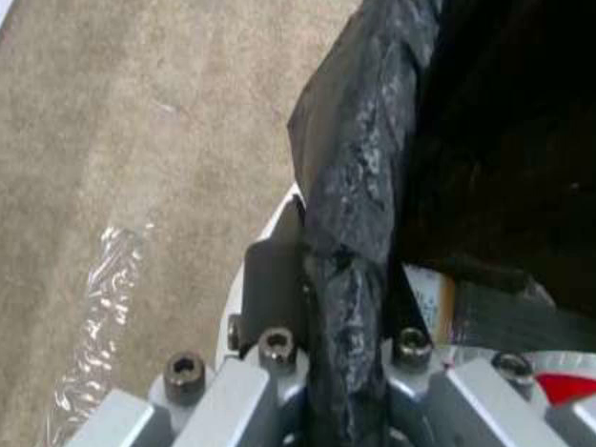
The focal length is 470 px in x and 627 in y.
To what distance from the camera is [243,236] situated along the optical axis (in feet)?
1.684

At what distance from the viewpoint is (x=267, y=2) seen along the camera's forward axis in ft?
2.178

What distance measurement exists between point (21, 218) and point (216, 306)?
0.707ft

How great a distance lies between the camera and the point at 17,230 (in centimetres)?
46.2

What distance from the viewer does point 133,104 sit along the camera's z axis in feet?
1.794

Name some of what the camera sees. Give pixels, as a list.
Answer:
- trash bin (368,140)

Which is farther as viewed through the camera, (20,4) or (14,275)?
(20,4)

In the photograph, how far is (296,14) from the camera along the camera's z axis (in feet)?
2.187

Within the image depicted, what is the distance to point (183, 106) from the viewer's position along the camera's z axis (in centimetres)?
56.1

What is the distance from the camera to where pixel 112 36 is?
0.578 metres

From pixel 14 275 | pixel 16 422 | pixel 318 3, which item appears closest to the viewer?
pixel 16 422

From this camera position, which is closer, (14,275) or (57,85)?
(14,275)

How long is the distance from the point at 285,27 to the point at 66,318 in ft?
1.333

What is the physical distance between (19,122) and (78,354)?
0.221 metres

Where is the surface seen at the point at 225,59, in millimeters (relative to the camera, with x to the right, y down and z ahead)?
(-95, -159, 603)

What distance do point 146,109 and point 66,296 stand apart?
0.192 metres

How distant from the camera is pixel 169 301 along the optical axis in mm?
468

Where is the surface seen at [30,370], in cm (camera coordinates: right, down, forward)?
(-25.0, 10.3, 41.7)
